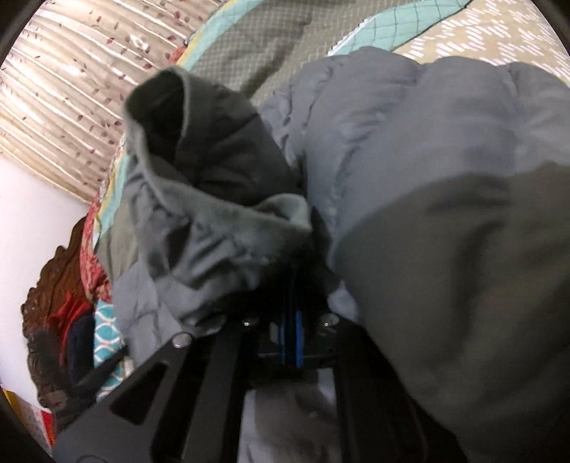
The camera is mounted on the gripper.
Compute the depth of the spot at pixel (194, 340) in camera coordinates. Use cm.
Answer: Somewhere near 6.9cm.
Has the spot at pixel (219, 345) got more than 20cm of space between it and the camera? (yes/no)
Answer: No.
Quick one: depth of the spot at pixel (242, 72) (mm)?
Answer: The spot at pixel (242, 72) sits about 316mm away.
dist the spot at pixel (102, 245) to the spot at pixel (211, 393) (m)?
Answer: Estimated: 0.919m.
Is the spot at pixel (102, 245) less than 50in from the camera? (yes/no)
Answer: Yes.
